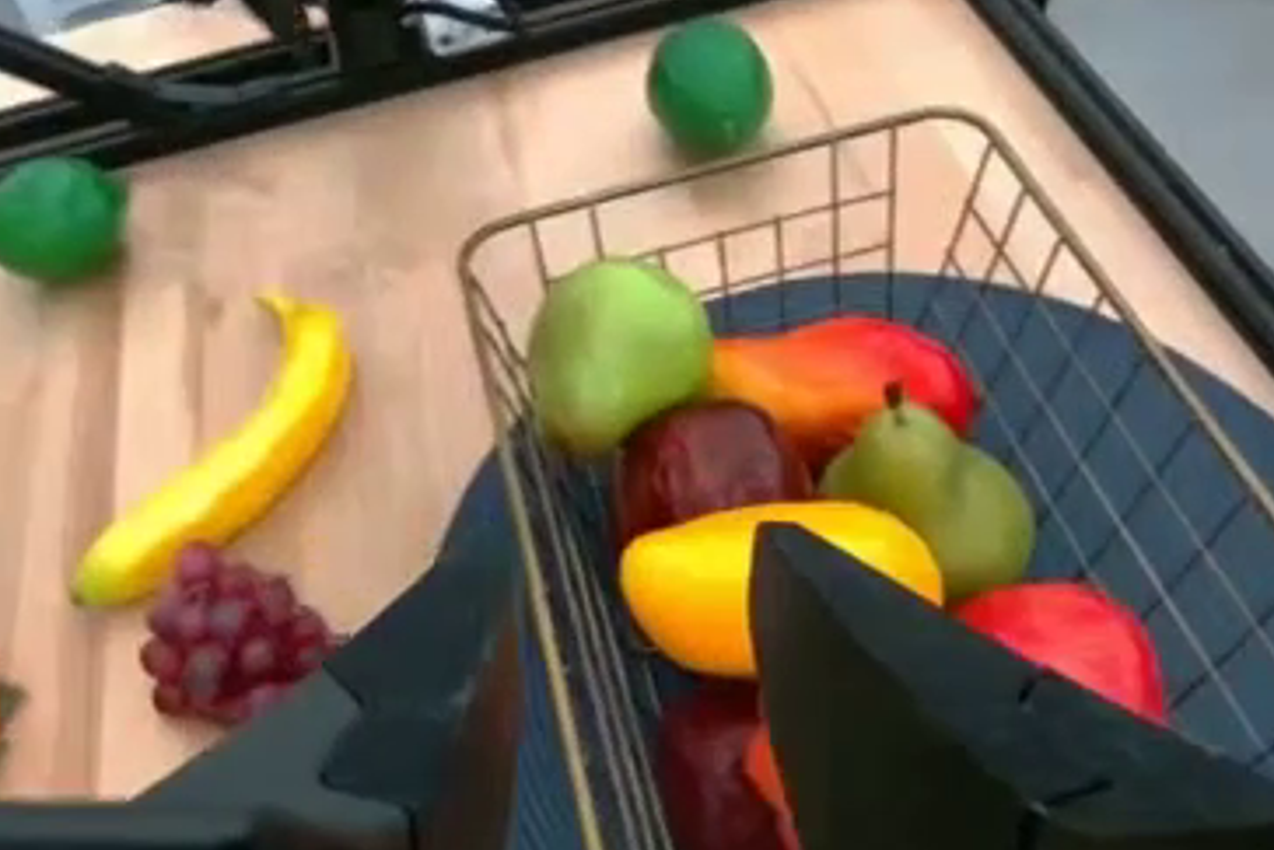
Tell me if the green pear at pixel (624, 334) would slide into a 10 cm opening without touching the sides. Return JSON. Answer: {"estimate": true}
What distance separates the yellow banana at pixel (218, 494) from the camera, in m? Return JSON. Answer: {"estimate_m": 0.515}
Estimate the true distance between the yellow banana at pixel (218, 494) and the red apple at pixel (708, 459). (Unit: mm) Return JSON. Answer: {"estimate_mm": 228}
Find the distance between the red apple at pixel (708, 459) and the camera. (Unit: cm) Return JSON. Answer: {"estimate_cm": 42.7}
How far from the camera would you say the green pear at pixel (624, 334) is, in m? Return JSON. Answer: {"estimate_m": 0.437}
